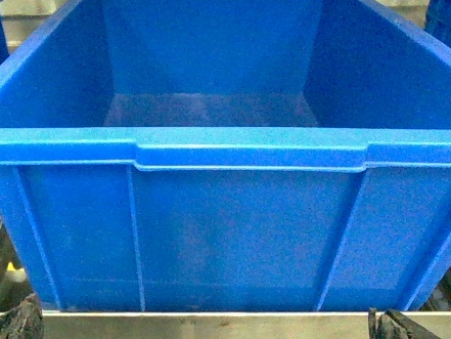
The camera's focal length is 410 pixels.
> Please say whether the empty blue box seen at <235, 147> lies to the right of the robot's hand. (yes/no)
yes
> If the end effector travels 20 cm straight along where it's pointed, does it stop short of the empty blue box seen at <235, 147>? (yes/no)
no
